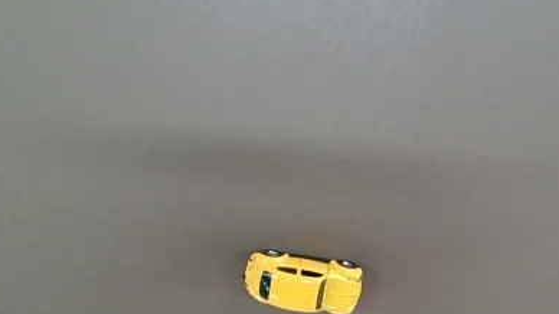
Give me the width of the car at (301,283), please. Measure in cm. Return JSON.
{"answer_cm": 4.9}

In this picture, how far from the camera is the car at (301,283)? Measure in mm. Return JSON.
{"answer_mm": 483}

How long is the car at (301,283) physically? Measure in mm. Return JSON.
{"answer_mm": 105}

